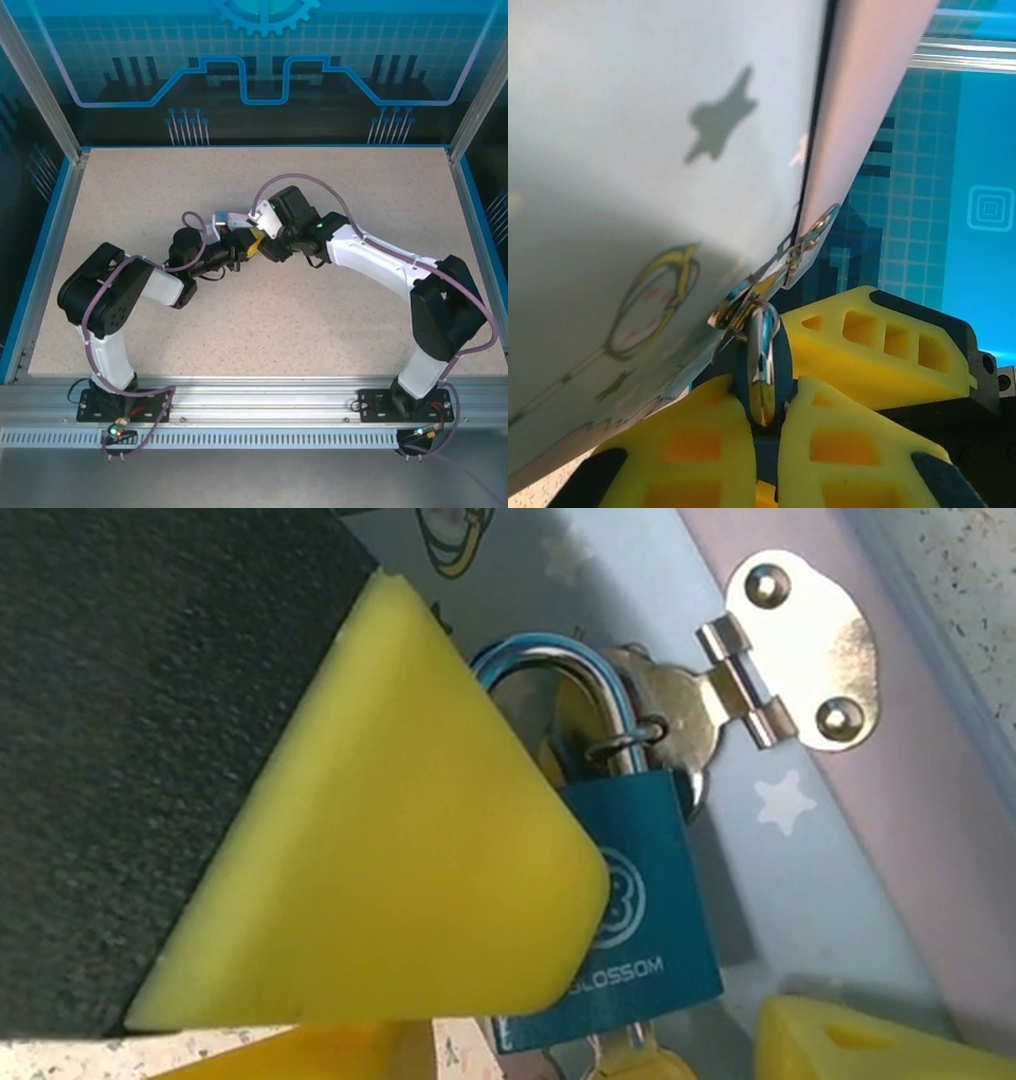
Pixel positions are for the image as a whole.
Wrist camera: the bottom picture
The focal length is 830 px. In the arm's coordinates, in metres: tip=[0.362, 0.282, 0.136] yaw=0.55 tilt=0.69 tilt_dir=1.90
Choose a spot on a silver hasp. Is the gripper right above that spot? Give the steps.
Silver hasp: pixel (797, 654)
Going straight down, the gripper lands at: (594, 1036)
Offset right in the image ≈ 0.020 m
Offset up in the image ≈ 0.040 m
Image right, in the arm's axes = (cos(yaw), sin(yaw)) = (cos(0.55), sin(0.55)) = (0.853, 0.523)
Image up, in the arm's axes = (-sin(yaw), cos(yaw)) = (-0.523, 0.853)
Move = offset right * image right + offset up * image up = 0.020 * (0.853, 0.523) + 0.040 * (-0.523, 0.853) = (-0.004, 0.045) m
Goal = tip + move = (0.362, 0.282) + (-0.004, 0.045) = (0.358, 0.327) m
Length of the move = sqrt((-0.004)^2 + 0.045^2) = 0.045 m
Lined up (within 0.02 m)? 0.045 >= 0.02, so no
